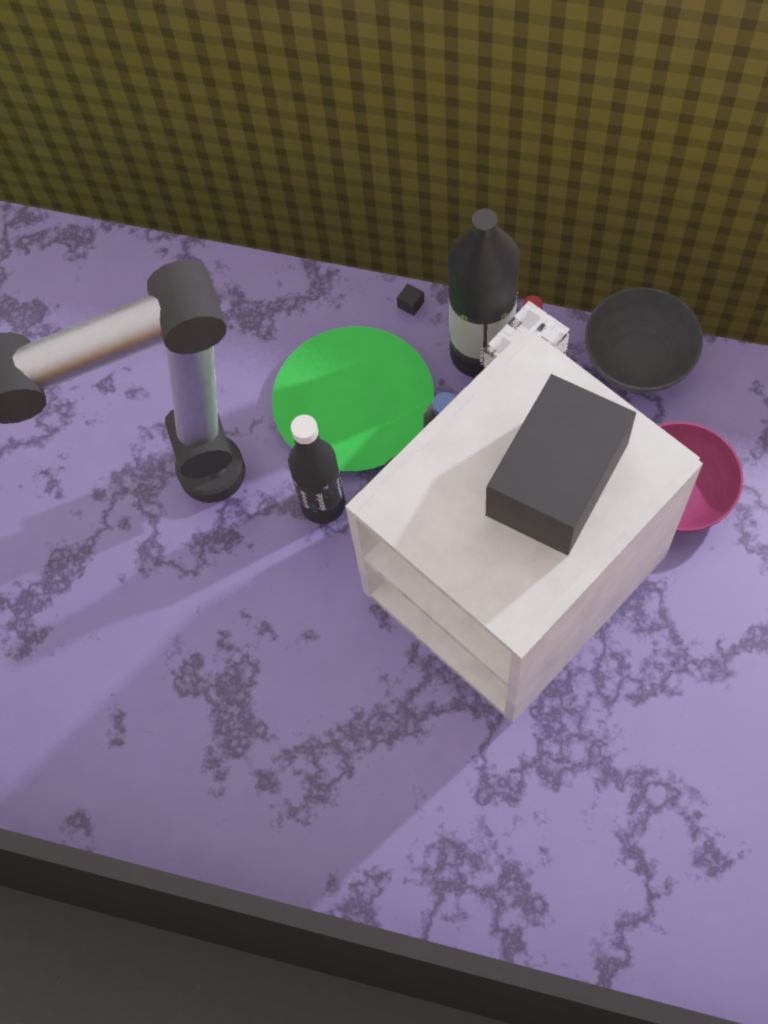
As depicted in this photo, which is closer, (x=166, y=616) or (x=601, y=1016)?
(x=601, y=1016)

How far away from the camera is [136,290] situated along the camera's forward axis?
1910mm

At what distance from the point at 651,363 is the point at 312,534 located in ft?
1.707

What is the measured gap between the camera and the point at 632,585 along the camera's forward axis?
1.651 meters

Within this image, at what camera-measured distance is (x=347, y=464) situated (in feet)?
5.802

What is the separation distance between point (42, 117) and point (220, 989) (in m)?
1.543

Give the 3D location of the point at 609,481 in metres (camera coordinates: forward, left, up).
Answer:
(1.444, -0.246, 0.033)

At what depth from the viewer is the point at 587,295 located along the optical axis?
91.95 inches

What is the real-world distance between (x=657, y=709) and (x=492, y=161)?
0.912 m

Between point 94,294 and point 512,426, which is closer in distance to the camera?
point 512,426

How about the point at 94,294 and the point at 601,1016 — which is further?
the point at 94,294

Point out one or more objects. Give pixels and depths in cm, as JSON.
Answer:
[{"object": "cube", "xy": [410, 299], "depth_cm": 184.6}, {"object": "plate", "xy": [355, 394], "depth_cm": 182.1}]

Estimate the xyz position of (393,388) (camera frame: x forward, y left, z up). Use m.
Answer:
(1.821, -0.013, 0.170)

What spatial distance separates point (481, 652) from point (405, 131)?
3.014ft

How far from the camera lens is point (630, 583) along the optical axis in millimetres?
1626

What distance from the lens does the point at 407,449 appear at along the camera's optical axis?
1472 millimetres

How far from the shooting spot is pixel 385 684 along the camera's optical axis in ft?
5.463

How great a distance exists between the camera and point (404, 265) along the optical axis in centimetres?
239.7
